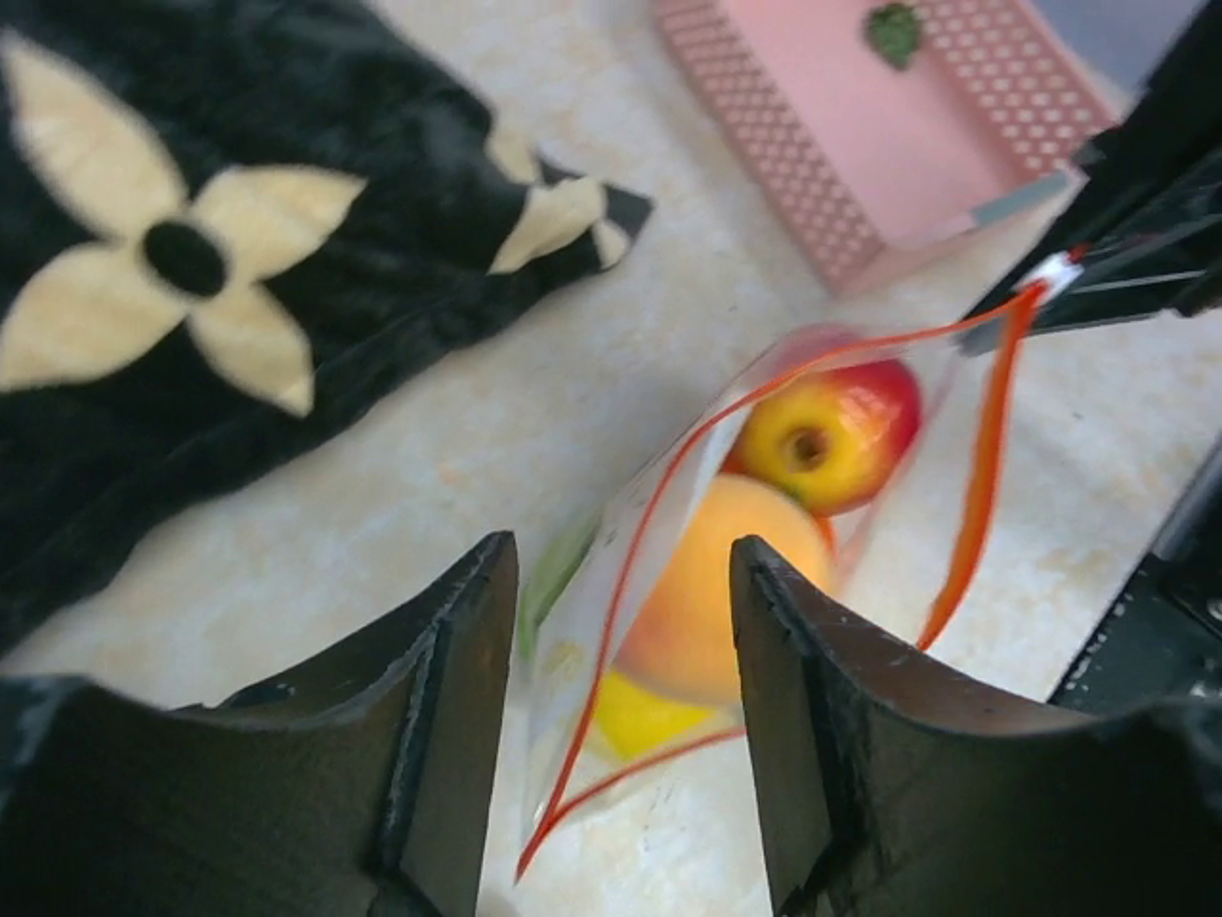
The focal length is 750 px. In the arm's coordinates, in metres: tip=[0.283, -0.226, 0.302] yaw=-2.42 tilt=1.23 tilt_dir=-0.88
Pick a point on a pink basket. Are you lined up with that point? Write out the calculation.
Pink basket: pixel (764, 134)
Spot straight below the gripper: (606, 612)
Gap right in the picture ≈ 0.111 m
Gap up in the picture ≈ 0.341 m
Picture right, in the arm's axes = (cos(yaw), sin(yaw)) = (cos(-2.42), sin(-2.42)) = (-0.751, -0.661)
Picture up, in the arm's axes = (-sin(yaw), cos(yaw)) = (0.661, -0.751)
Move = gap right × picture right + gap up × picture up = 0.111 × (-0.751, -0.661) + 0.341 × (0.661, -0.751) = (0.142, -0.329) m
Target = tip + move = (0.283, -0.226) + (0.142, -0.329) = (0.425, -0.555) m
Distance to move = √(0.142² + (-0.329)²) = 0.358 m
Lined up (within 0.02 m)? 0.358 ≥ 0.02, so no
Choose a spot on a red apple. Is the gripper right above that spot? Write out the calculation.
Red apple: pixel (835, 432)
Spot straight below the gripper: (606, 612)
Gap right in the picture ≈ 0.091 m
Gap up in the picture ≈ 0.077 m
Picture right, in the arm's axes = (cos(yaw), sin(yaw)) = (cos(-2.42), sin(-2.42)) = (-0.751, -0.661)
Picture up, in the arm's axes = (-sin(yaw), cos(yaw)) = (0.661, -0.751)
Move = gap right × picture right + gap up × picture up = 0.091 × (-0.751, -0.661) + 0.077 × (0.661, -0.751) = (-0.017, -0.118) m
Target = tip + move = (0.283, -0.226) + (-0.017, -0.118) = (0.266, -0.344) m
Distance to move = √((-0.017)² + (-0.118)²) = 0.119 m
Lined up (within 0.02 m)? 0.119 ≥ 0.02, so no
